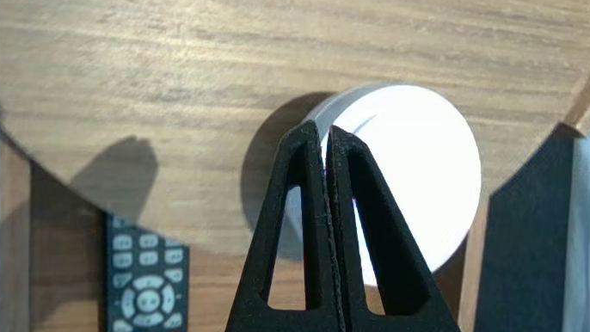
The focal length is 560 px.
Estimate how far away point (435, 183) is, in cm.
20.8
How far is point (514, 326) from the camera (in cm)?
65.8
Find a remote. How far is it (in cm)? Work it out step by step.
Location: (148, 259)
Opposite edges: (105, 312), (186, 314)
Span in pixels = √((186 − 105)² + (314 − 312)²) = 81 px
True span ≈ 4.7 cm
Distance from the camera = focal length × true span ÷ span in pixels = 560 × 4.7 ÷ 81 = 32.5 cm
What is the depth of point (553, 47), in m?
0.30
